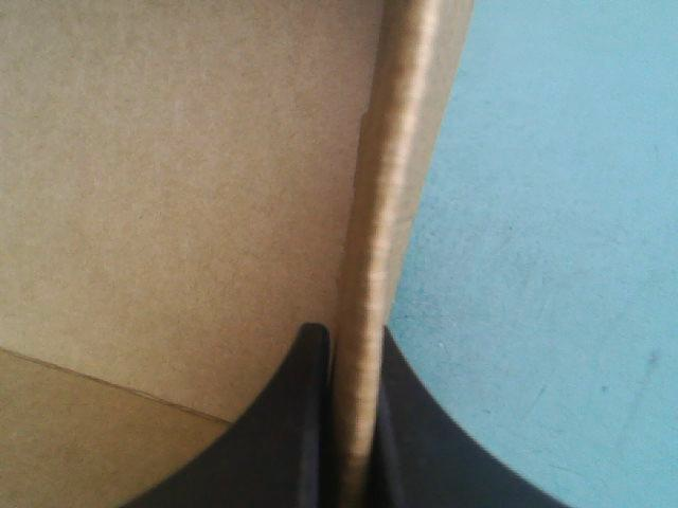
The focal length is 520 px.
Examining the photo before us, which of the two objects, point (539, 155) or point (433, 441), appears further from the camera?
point (539, 155)

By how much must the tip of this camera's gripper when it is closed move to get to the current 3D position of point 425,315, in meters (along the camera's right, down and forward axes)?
(0.056, 0.024, 0.219)

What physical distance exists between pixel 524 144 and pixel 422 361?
0.541 ft

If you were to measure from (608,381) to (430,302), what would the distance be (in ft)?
0.39

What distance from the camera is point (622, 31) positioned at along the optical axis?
380 millimetres

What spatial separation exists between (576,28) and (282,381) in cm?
38.2

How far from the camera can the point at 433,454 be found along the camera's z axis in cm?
7.2

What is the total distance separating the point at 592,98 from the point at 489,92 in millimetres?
71

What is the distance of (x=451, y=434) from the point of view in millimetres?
78

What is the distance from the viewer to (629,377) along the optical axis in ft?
1.08

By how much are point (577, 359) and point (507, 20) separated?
0.24m

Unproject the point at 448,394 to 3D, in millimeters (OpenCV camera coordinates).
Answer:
(70, 104, 330)

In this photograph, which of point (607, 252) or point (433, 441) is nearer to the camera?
point (433, 441)

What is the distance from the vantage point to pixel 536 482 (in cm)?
31.8

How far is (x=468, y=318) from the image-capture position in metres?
0.34

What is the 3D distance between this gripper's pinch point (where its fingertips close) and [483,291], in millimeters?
240

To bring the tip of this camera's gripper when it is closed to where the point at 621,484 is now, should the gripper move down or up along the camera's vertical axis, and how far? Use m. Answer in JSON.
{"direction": "down", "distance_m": 0.121}

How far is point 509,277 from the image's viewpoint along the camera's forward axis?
0.34 meters

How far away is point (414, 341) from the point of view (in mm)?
338

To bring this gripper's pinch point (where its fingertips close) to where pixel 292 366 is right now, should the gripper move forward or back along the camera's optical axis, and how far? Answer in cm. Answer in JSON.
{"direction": "back", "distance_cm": 2.4}

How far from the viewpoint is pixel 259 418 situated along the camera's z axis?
0.08 meters

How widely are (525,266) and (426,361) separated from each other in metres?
0.09

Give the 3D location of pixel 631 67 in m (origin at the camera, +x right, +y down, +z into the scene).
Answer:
(0.208, -0.115, 0.374)

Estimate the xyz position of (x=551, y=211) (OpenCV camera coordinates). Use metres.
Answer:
(0.143, -0.012, 0.354)
